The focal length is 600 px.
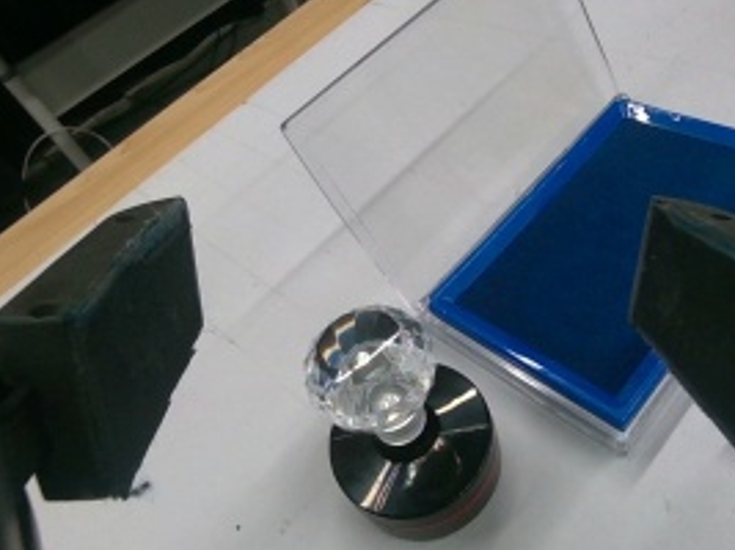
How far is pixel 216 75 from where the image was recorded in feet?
1.530

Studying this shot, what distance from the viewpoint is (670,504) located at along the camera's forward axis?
0.559ft

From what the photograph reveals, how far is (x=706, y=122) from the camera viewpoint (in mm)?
235

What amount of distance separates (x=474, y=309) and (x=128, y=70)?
1636mm

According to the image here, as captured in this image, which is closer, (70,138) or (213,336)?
(213,336)

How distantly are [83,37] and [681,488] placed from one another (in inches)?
65.45

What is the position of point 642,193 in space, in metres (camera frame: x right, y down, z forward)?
(0.106, -0.031, 0.225)

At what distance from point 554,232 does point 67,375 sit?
19.0 centimetres

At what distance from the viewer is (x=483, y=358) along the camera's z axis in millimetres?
218

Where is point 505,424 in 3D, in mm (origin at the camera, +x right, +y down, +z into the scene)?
(47, 51, 201)

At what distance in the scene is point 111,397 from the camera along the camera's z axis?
7.7cm

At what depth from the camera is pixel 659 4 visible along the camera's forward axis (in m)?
0.320

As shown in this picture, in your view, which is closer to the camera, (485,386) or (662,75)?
(485,386)

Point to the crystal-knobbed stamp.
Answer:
[397, 424]

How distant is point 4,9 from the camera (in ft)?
4.408

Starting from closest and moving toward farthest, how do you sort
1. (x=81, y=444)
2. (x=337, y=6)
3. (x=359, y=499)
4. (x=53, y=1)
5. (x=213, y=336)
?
(x=81, y=444) → (x=359, y=499) → (x=213, y=336) → (x=337, y=6) → (x=53, y=1)

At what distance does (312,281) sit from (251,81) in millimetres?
225

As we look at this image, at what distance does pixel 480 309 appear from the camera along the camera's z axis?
215 mm
